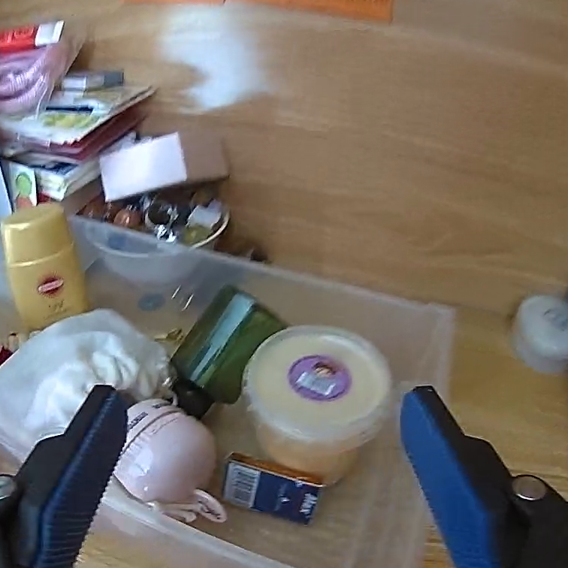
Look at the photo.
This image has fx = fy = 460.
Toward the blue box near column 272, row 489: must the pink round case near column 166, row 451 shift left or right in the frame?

Right.

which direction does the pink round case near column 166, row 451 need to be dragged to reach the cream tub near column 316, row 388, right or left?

Right.

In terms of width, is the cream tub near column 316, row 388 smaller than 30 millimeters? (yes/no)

No.

